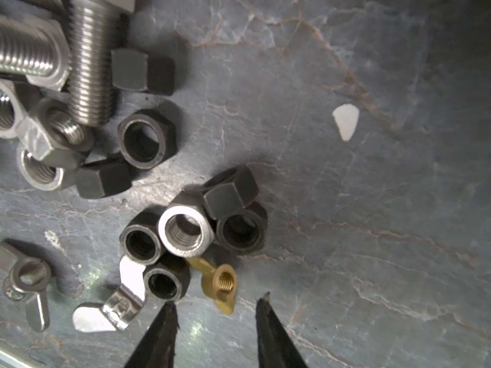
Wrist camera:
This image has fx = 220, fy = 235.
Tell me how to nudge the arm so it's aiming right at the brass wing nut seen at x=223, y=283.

5 millimetres to the right and 4 millimetres up

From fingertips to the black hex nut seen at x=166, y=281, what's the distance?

32 millimetres

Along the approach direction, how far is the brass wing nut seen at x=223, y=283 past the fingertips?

12 millimetres

